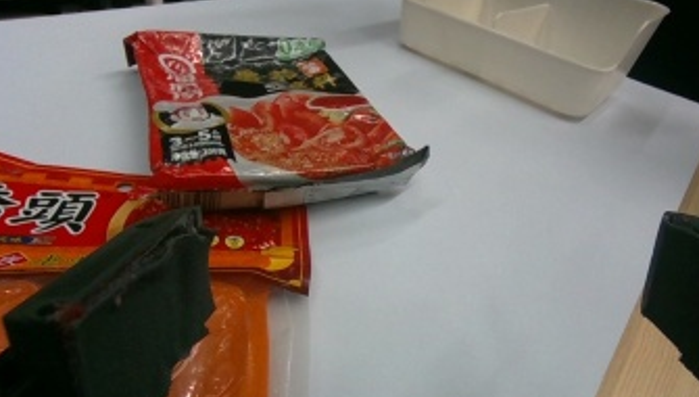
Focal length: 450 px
the surface at (345, 164) distance from lens - 24.3 cm
the surface at (683, 34) ↔ the surface at (345, 164) distance - 64.6 cm
distance camera to the surface at (251, 115) - 26.8 cm
camera-nearest of the surface at (460, 86) and the surface at (401, 299) - The surface at (401, 299)
the surface at (629, 201) distance from lens - 30.8 cm
depth excess of the surface at (683, 34) over the surface at (280, 281) - 41.8 cm
